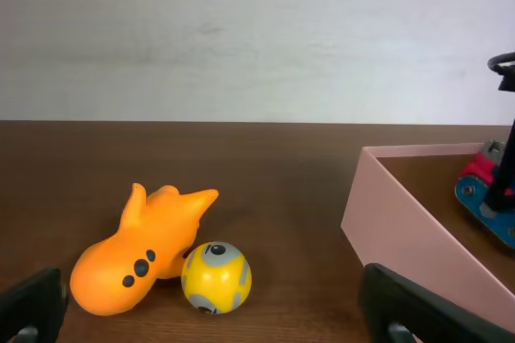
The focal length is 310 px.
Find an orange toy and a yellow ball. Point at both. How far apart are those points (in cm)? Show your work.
Orange toy: pixel (136, 257), depth ≈ 24.9 cm
Yellow ball: pixel (216, 276), depth ≈ 23.4 cm
Offset across the image ≈ 6.5 cm
Depth offset = 24.9 - 23.4 = 1.5 cm
Total distance = √(offset across the image² + depth offset²) = √(6.5² + 1.5²) = 6.7 cm
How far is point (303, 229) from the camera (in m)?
0.352
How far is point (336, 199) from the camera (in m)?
0.400
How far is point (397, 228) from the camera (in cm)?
25.0
